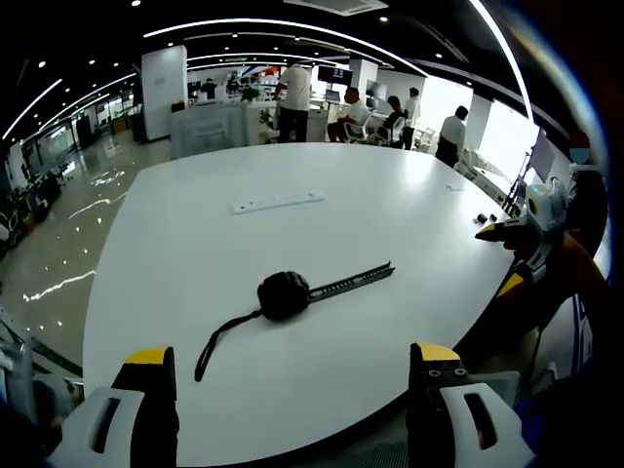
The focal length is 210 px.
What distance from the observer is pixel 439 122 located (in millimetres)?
3521

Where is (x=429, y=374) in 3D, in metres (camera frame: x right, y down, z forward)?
(0.058, 0.057, 0.065)

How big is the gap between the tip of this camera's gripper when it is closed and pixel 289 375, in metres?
0.226

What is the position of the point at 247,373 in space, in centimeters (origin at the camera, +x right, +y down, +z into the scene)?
(-8.3, 20.4, 28.0)

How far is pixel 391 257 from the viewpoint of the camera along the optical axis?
1.620 ft

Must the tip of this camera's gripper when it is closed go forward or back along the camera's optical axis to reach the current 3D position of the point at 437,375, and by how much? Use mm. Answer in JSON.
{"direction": "back", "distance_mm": 53}

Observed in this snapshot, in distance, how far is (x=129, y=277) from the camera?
0.368 metres

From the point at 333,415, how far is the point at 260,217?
1.613ft

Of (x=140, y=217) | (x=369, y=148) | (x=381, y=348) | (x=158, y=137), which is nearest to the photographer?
(x=381, y=348)

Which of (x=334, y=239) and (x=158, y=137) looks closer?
(x=334, y=239)

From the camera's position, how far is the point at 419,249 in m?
0.532

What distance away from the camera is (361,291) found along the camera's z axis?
0.415m

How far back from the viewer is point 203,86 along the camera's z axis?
3699mm

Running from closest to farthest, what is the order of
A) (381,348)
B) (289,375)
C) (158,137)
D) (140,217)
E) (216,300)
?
1. (289,375)
2. (381,348)
3. (216,300)
4. (140,217)
5. (158,137)

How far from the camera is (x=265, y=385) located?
0.886ft

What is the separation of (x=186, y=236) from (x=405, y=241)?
1.983ft

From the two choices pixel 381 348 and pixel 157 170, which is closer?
pixel 381 348

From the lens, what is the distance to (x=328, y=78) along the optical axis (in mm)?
2924

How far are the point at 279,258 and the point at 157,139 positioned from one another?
581.4cm

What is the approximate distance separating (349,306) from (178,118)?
46.80 inches

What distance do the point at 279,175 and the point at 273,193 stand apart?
0.143 m

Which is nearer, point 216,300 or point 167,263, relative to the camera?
point 216,300

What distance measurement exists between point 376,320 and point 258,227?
0.358 m

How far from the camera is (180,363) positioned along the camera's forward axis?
0.888 ft

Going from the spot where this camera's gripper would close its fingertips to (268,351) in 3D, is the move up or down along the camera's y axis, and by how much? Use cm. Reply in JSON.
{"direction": "down", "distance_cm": 11.6}

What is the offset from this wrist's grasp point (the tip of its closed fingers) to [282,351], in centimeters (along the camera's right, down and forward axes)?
(-3.2, 11.6, 19.9)

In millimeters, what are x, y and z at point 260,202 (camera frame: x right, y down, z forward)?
(-116, -135, 611)
